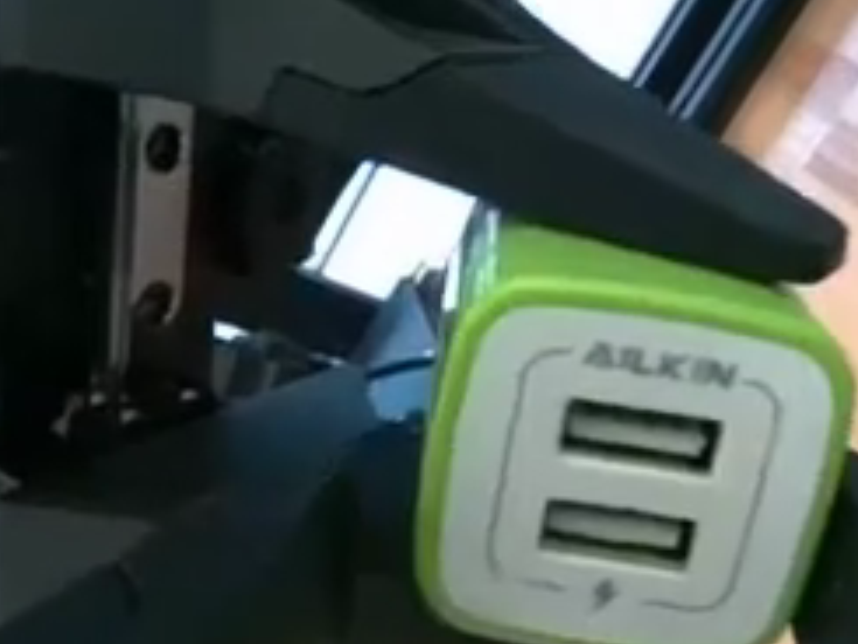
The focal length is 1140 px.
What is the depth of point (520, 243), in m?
0.095
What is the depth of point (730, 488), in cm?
8.8
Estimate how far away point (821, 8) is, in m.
0.502
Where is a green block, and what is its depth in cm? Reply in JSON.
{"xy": [628, 488], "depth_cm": 8.8}
